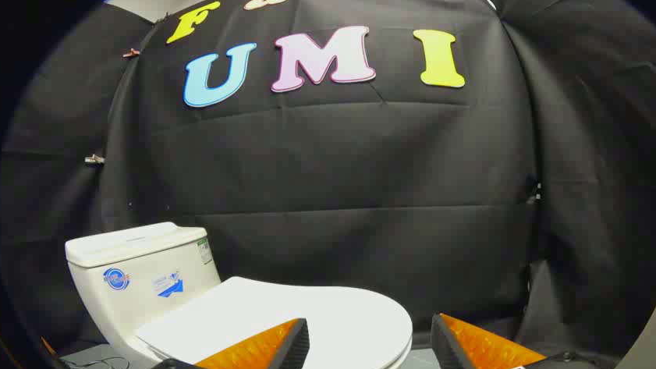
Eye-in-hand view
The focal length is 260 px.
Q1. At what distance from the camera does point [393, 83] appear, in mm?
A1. 770 millimetres

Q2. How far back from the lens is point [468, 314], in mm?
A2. 682 millimetres

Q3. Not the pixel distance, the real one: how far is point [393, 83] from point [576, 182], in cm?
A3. 69.8 centimetres

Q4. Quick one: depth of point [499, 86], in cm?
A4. 71.9 centimetres

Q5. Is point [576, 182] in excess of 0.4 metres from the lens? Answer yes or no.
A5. yes

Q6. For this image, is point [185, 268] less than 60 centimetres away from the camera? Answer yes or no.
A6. yes

